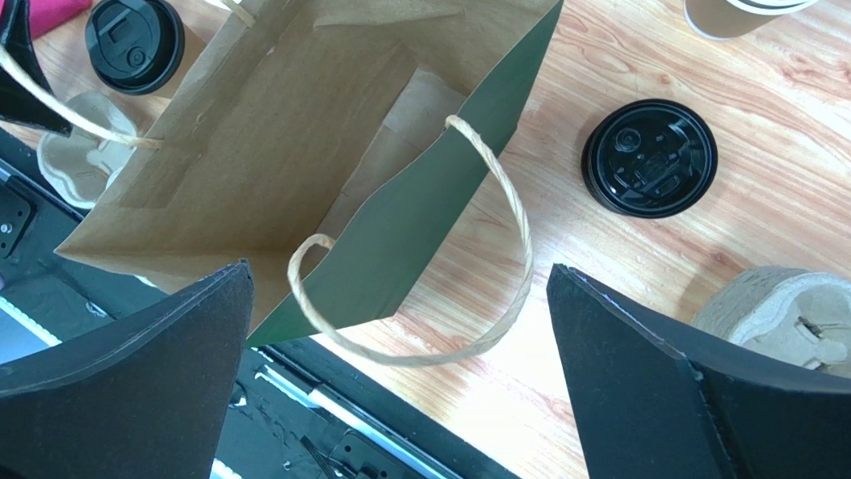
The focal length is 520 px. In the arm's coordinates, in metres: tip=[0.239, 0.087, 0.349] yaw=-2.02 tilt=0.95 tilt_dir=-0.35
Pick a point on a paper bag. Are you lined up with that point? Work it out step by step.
Paper bag: pixel (351, 147)
Where the gripper would land if lowered straight down: (458, 254)
Gap right in the image ≈ -0.087 m
Gap up in the image ≈ 0.093 m
Image right, in the arm's axes = (cos(yaw), sin(yaw)) = (cos(-2.02), sin(-2.02)) = (-0.434, -0.901)
Image up, in the arm's axes = (-sin(yaw), cos(yaw)) = (0.901, -0.434)
Move = gap right * image right + gap up * image up = -0.087 * (-0.434, -0.901) + 0.093 * (0.901, -0.434) = (0.122, 0.038) m
Target = tip + move = (0.239, 0.087) + (0.122, 0.038) = (0.361, 0.125) m
Distance to move = sqrt(0.122^2 + 0.038^2) = 0.128 m
Lined up (within 0.02 m)? 0.128 >= 0.02, so no
